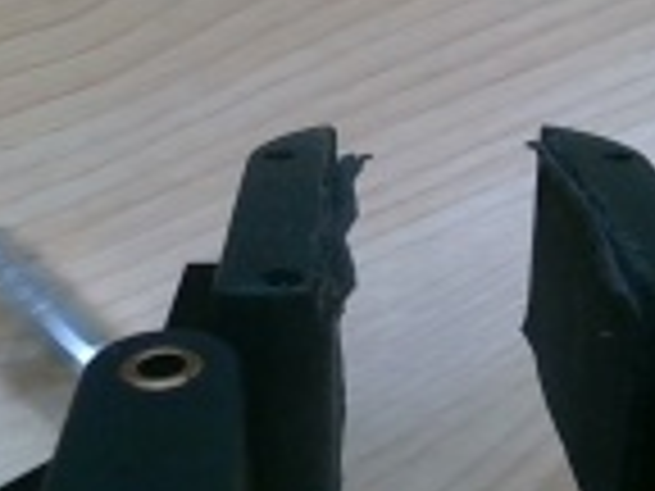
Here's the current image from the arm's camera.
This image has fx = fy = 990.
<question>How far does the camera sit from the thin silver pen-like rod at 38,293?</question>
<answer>About 15.0 centimetres.</answer>
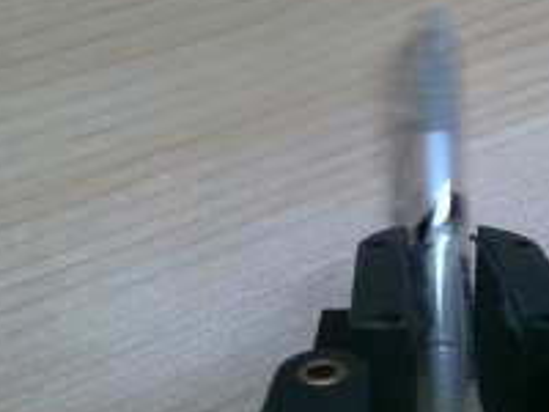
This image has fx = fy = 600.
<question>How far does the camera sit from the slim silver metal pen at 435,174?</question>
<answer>About 12.0 centimetres.</answer>
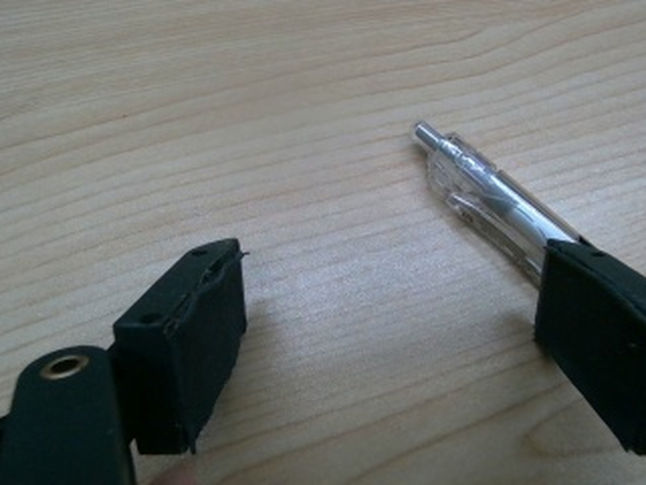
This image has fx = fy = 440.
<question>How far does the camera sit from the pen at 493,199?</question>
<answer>About 11.0 centimetres.</answer>
